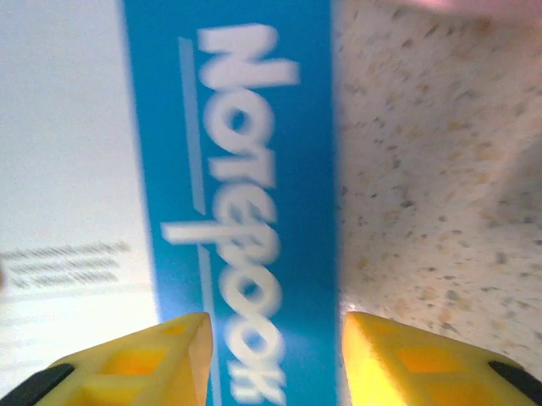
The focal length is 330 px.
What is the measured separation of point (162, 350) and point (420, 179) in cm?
7.6

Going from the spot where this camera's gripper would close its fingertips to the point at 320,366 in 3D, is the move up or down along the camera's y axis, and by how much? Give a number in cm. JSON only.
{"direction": "down", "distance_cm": 2.1}

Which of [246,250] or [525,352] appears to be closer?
[525,352]

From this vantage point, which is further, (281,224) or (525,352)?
(281,224)

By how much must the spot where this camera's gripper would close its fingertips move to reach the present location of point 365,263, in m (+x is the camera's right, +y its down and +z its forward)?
(0.027, -0.017, 0.008)

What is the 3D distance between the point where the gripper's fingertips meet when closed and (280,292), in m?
0.024

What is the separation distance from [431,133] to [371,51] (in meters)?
0.028

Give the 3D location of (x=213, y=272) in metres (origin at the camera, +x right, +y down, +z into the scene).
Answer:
(-0.022, 0.025, 0.123)

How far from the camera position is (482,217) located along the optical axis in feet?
0.273

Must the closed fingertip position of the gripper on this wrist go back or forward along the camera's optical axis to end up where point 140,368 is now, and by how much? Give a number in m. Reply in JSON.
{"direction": "back", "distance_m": 0.020}

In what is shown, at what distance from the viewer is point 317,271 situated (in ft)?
0.358

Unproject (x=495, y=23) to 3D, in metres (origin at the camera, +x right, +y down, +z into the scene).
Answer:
(0.052, -0.042, 0.076)

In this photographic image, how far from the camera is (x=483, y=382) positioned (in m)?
0.057

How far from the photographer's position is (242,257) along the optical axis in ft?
0.389

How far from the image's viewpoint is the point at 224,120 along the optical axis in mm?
111

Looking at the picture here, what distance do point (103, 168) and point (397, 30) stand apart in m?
0.113

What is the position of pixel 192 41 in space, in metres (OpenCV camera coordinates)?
(-0.026, -0.055, 0.109)

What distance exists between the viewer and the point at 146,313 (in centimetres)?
13.7

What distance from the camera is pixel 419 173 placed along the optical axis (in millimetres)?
89

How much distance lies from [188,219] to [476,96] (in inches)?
3.78

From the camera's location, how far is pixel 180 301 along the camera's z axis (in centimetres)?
13.0

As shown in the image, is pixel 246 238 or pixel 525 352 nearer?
pixel 525 352

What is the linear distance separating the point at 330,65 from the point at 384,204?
0.142ft

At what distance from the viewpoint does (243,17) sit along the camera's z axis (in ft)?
0.338

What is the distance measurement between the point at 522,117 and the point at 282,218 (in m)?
0.070
